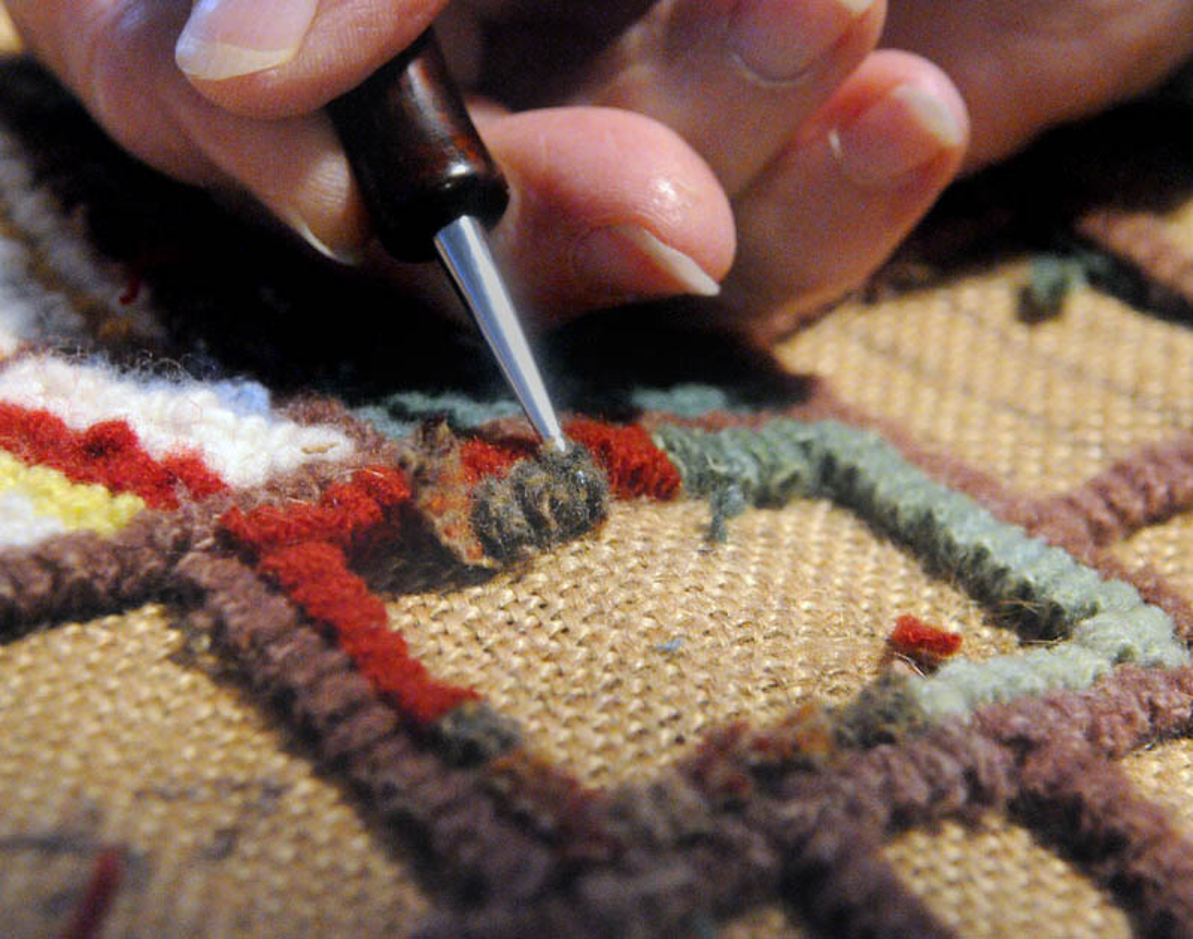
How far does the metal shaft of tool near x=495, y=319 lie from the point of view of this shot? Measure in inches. 6.3 inches
